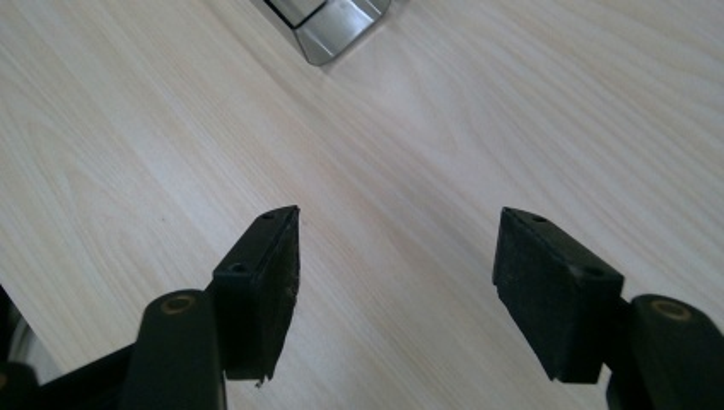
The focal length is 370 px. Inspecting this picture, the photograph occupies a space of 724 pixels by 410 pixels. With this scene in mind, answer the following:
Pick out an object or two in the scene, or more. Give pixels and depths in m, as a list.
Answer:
- box [330,26]: 0.184 m

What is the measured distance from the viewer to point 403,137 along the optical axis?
0.660ft

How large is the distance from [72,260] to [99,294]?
26 mm

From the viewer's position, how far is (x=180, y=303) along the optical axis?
0.07 metres

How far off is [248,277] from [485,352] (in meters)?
0.15

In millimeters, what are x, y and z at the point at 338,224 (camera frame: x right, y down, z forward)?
(-12, 11, 198)

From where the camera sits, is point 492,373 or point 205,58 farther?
point 205,58

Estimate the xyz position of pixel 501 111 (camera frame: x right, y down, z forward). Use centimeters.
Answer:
(7.5, -5.0, 19.9)

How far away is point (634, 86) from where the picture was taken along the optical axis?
195 millimetres

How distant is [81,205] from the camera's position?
0.695 ft

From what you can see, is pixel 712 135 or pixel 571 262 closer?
pixel 571 262

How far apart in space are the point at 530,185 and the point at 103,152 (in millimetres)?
240

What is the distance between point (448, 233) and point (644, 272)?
0.10 metres

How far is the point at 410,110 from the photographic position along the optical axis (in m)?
0.20

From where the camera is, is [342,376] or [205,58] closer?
[342,376]

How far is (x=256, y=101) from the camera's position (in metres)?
0.21

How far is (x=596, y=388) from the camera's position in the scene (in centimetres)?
17.7

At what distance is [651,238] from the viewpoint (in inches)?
7.23
